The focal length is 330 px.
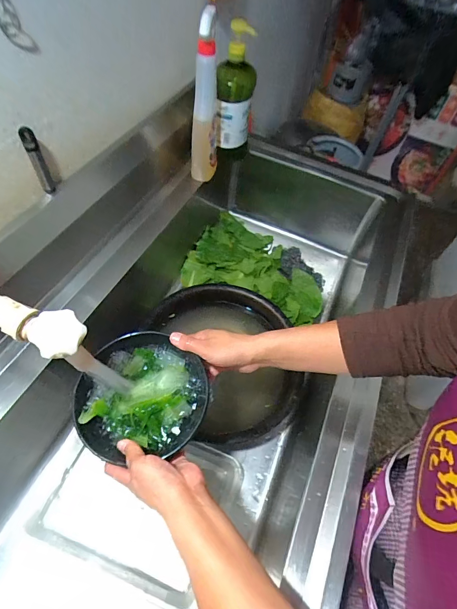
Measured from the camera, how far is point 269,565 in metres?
0.56

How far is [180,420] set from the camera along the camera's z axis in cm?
44.5

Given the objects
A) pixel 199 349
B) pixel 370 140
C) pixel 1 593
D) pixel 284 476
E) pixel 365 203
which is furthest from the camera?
pixel 370 140

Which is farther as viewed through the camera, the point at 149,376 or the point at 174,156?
the point at 174,156

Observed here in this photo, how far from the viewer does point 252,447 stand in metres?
0.69

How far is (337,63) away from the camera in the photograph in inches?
66.67

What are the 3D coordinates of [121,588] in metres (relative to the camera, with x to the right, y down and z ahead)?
(-0.167, 0.441, 0.523)

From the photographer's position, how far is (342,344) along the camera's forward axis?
16.36 inches

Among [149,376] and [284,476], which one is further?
[284,476]

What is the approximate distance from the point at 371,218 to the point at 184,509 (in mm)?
849

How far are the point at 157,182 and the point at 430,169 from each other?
7.068ft

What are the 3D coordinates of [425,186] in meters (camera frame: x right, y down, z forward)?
(1.312, -0.791, 2.233)

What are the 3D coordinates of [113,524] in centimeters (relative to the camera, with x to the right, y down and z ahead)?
(-20.9, 39.9, 60.8)

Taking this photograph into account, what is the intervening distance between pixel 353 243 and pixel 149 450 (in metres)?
0.82

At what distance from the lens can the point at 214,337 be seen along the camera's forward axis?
1.476ft

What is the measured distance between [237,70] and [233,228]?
41.9 centimetres

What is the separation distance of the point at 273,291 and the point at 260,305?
0.11 meters

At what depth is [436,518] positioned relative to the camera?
0.23 meters

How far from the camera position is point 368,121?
1.98 meters

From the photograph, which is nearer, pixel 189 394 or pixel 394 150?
pixel 189 394

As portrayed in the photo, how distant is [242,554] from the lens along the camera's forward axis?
0.32m

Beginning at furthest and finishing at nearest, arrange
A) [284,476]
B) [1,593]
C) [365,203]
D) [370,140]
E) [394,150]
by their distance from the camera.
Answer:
[394,150] > [370,140] > [365,203] > [284,476] > [1,593]

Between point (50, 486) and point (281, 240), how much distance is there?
0.84 metres
